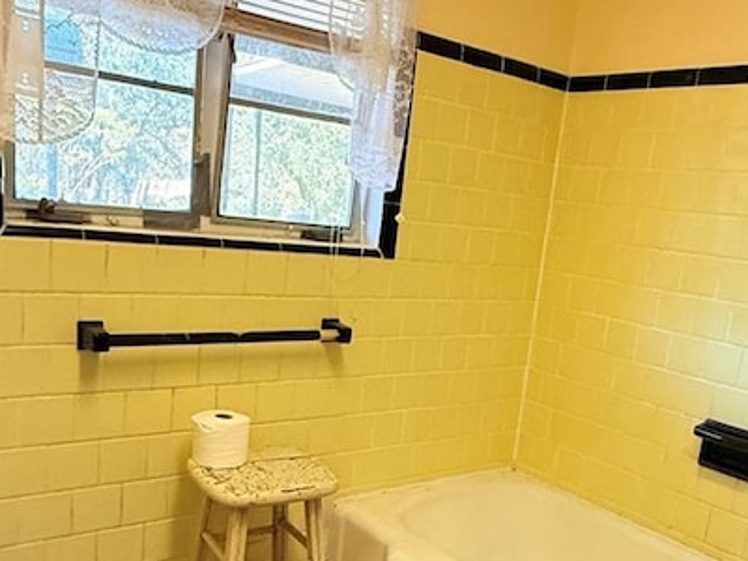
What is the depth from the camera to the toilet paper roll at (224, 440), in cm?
191.5
